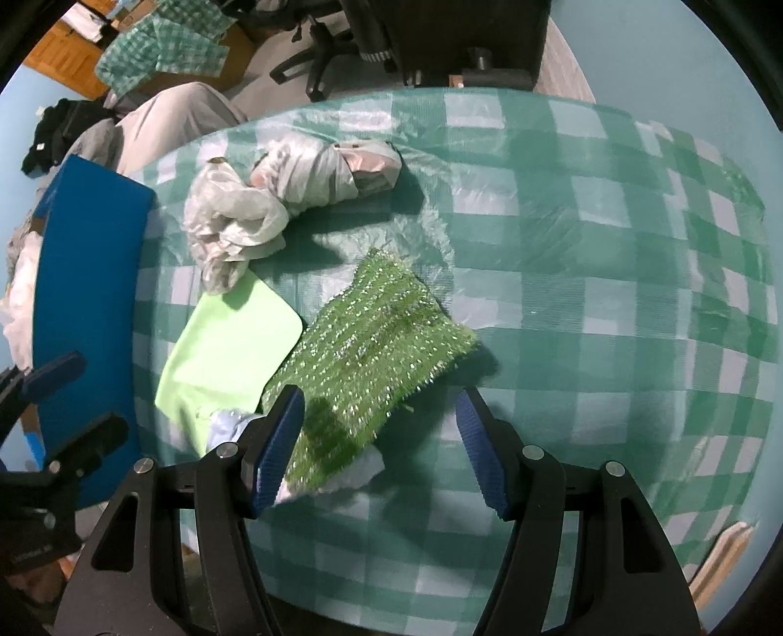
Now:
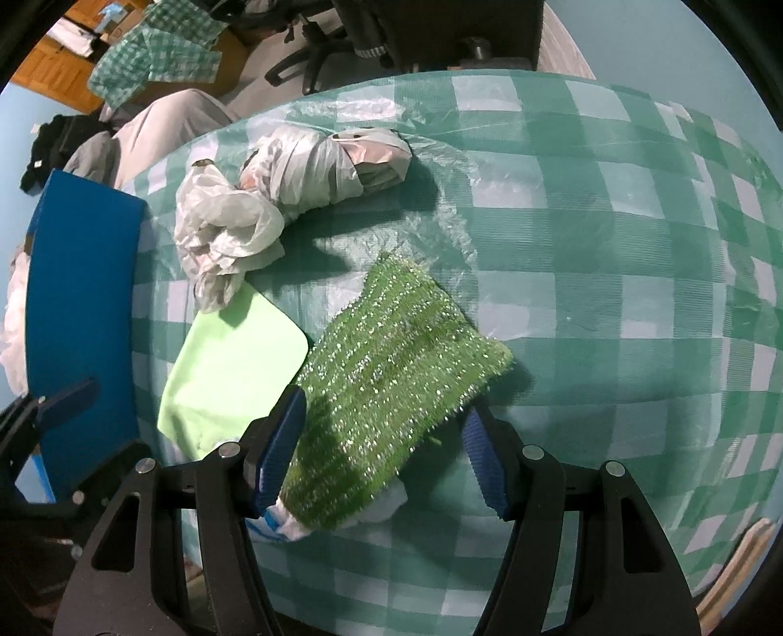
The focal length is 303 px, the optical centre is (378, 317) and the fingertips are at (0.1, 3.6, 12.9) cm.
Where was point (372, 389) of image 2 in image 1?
[356, 363]
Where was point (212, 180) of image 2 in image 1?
[225, 177]
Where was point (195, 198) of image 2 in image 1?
[210, 192]
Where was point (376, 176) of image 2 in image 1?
[370, 182]
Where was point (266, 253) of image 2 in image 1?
[270, 244]
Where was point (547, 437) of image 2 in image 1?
[513, 418]
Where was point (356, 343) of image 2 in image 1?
[345, 324]
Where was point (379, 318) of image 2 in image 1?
[365, 303]
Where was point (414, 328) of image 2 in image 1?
[395, 312]
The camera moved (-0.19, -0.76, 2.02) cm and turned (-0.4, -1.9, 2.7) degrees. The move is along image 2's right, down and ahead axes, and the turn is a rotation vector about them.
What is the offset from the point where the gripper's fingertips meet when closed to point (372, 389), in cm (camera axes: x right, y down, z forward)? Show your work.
Same point in image 1: (356, 363)
Lens distortion: small
With the camera's turn undone = (356, 363) rotated by (0.4, 1.9, -2.7) degrees = (368, 362)
Disparity in y = 362 - 389 = -27 px
Pixels from centre = 362 - 317 = 45 px
Depth = (focal length × move down - pixels from centre × move ahead) / disparity = (303 × (-0.76) - 45 × 2.02) / (-27) = (-230.28 - 90.9) / (-27) = -321.18 / (-27) = 11.9 cm
Right of the camera = (x - centre x) × depth / focal length = (372 - 378) × 11.9 / 303 = -0.2 cm
Down from the camera = (y - centre y) × depth / focal length = (389 - 317) × 11.9 / 303 = 2.8 cm
From the fingertips = (right, down, depth) - fingertips = (-0.2, 2.8, 11.9) - (0.1, 3.6, 12.9) = (-0.3, -0.8, -1.0) cm
Would closing now pinch that exact spot? yes
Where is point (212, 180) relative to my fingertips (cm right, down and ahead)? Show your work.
Same point in image 1: (225, 177)
Lens distortion: noticeable, but triangulation still works here
With the camera's turn undone = (225, 177) rotated by (0.4, 1.9, -2.7) degrees = (231, 184)
Disparity in x = 231 - 212 = 19 px
Pixels from centre = 231 - 378 = -147 px
Depth = (focal length × move right - pixels from centre × move ahead) / disparity = (303 × (-0.19) - (-147) × 2.02) / 19 = (-57.57 - (-296.94)) / 19 = 239.37 / 19 = 12.6 cm
Right of the camera ≈ -8.5 cm
Down from the camera ≈ -7.0 cm
From the fingertips = (right, down, depth) - fingertips = (-8.5, -7.0, 12.6) - (0.1, 3.6, 12.9) = (-8.6, -10.6, -0.3) cm
Would closing now pinch that exact spot? no
